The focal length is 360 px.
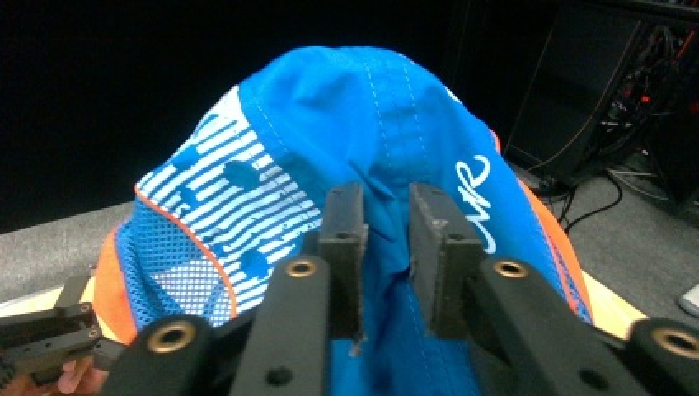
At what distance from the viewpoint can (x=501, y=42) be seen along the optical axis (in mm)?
1217

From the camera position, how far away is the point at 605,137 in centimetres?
149.5

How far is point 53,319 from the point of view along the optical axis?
0.784 feet

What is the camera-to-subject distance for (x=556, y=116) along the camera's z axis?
49.08 inches

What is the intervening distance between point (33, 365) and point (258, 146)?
8.49 inches

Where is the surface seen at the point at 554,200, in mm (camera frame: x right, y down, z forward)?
(871, 13, 1509)

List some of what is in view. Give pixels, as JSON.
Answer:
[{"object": "blue cap", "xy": [396, 108]}]

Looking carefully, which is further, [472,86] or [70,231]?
[472,86]

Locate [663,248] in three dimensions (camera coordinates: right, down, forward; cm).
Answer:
(116.2, 18.8, 131.3)

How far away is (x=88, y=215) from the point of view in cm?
125.6

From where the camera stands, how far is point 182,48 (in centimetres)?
93.0

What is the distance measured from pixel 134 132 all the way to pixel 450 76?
1.086 meters

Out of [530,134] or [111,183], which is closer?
[111,183]

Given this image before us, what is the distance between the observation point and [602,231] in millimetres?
1372

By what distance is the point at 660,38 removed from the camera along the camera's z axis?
4.720ft

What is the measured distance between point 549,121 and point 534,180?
1.122 feet

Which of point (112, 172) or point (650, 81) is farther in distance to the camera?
point (650, 81)

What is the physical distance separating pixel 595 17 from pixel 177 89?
1184mm
